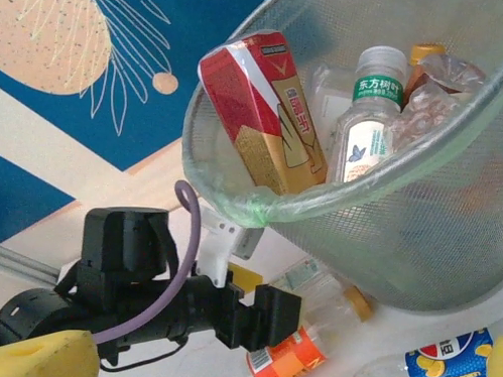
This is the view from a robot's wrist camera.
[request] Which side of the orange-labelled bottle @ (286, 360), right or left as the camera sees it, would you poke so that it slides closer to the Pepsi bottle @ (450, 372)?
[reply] left
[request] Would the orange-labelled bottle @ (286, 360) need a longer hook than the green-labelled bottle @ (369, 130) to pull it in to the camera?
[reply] yes
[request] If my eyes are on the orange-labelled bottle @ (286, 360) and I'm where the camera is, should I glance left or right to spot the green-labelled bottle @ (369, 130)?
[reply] right
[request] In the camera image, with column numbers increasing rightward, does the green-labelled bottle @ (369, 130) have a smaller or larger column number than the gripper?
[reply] larger
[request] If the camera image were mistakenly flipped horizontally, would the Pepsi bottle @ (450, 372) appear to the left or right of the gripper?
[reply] left
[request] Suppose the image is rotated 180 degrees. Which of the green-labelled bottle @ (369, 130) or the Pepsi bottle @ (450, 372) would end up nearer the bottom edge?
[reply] the green-labelled bottle
